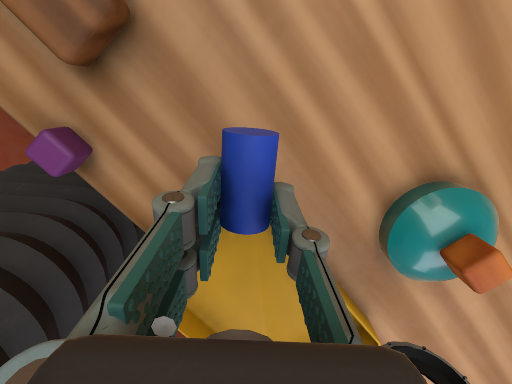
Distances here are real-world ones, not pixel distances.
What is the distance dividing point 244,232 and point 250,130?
5.1 cm

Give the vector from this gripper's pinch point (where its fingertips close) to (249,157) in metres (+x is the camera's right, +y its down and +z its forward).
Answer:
(0.003, -0.025, -0.018)

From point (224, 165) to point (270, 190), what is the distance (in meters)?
0.026

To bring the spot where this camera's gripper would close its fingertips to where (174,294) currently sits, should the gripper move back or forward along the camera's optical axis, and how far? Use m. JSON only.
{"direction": "back", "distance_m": 0.046}

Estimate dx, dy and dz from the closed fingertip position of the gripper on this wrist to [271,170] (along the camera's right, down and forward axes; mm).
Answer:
(13, -20, -10)

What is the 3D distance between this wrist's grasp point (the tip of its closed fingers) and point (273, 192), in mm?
17

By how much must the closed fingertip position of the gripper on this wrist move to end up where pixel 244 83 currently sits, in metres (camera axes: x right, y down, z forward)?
(-0.004, -0.097, 0.072)

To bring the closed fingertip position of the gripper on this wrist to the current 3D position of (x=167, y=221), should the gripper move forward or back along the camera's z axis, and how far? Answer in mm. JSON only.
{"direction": "back", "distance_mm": 53}

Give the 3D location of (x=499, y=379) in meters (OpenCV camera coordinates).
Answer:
(0.317, 0.244, 0.328)

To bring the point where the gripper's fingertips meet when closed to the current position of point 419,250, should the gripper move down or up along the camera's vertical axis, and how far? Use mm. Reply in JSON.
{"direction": "down", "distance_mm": 41}

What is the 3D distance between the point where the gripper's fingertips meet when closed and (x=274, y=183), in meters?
0.024

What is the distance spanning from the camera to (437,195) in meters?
0.216

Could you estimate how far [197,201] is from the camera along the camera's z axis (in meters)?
0.104

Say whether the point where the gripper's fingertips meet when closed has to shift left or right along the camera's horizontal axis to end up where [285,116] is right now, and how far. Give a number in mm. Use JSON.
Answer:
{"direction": "right", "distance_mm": 30}

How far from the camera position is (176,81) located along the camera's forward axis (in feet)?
0.669

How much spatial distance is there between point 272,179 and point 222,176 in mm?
25

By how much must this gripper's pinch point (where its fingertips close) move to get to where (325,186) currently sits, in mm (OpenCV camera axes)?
(70, -14, 103)

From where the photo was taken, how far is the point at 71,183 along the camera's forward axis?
410mm

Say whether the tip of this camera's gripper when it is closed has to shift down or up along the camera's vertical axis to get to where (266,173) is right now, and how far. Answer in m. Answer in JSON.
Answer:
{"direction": "up", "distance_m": 0.018}

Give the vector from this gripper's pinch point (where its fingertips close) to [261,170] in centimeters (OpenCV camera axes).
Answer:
(0.8, -1.9, -1.5)
